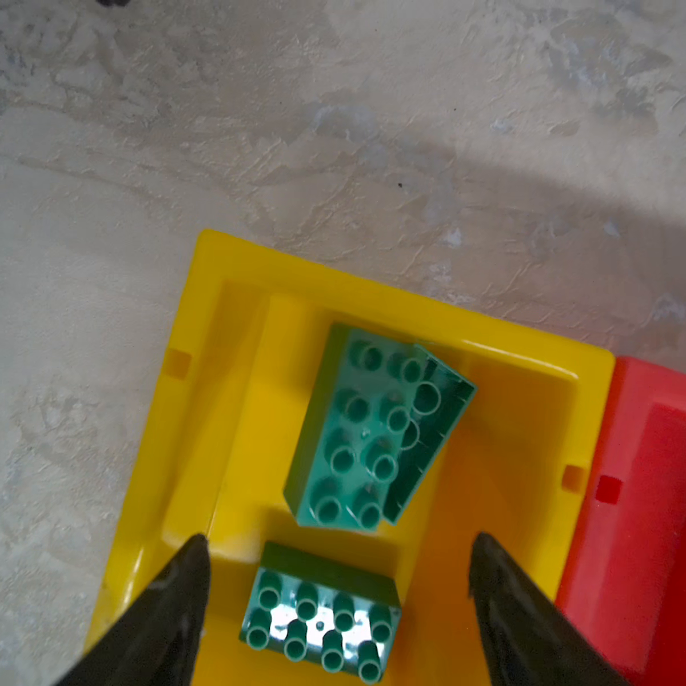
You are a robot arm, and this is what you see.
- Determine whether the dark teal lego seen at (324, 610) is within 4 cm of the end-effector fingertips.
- no
